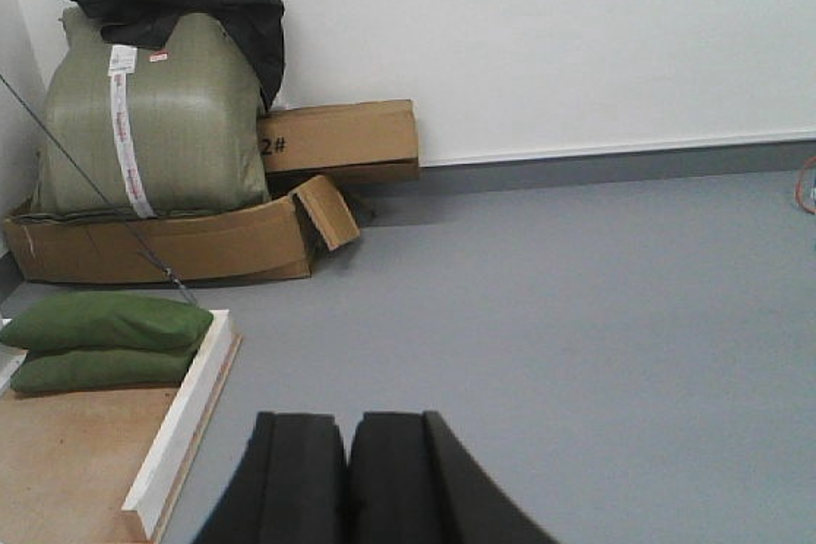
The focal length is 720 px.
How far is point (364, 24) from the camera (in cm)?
223.8
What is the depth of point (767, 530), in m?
1.146
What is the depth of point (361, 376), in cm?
163.1
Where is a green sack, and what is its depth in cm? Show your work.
Position in the image: (70, 319)
Endpoints: (10, 320), (211, 320)
Size in pixels = 211 - 10 = 201 px
True size ≈ 45.2 cm
Depth = focal length · true size / size in pixels = 720 · 45.2 / 201 = 161.9 cm
